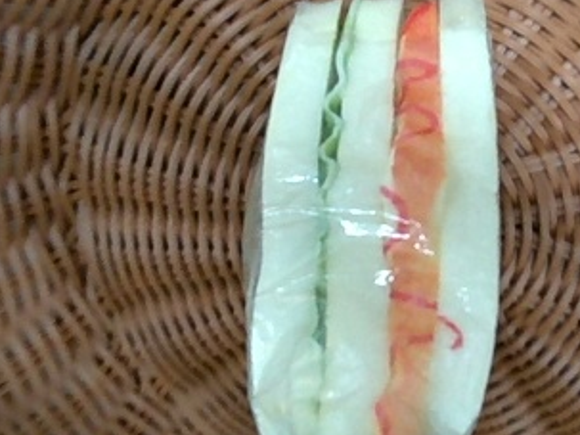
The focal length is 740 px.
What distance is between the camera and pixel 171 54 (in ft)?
0.749

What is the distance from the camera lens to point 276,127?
15.4 centimetres

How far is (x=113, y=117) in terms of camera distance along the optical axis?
0.239 meters

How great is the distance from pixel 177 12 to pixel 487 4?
0.089 metres

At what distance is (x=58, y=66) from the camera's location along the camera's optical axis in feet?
0.771

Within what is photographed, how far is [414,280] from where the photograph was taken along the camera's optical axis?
5.50 inches

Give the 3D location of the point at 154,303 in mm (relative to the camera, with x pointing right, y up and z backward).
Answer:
(-43, -28, -251)

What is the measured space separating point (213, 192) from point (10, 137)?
0.059 metres

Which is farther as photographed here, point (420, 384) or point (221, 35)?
point (221, 35)

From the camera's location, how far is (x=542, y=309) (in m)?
0.218

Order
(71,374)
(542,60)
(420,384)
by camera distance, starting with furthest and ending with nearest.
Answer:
(71,374) > (542,60) > (420,384)

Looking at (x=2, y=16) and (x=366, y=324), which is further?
(x=2, y=16)

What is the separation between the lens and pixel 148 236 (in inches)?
9.66

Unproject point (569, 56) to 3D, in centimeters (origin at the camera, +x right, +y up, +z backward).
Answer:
(7.8, 4.6, -19.9)

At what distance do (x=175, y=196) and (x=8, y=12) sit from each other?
67 mm

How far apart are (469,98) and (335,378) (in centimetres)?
6.3

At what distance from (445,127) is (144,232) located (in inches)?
4.93

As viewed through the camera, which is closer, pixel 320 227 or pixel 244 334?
pixel 320 227

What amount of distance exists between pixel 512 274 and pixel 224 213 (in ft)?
0.297

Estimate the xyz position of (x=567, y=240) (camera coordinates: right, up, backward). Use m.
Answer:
(0.084, -0.007, -0.214)

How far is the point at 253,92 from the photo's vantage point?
225 mm

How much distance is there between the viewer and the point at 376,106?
0.497ft

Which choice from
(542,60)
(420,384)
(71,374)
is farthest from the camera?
(71,374)
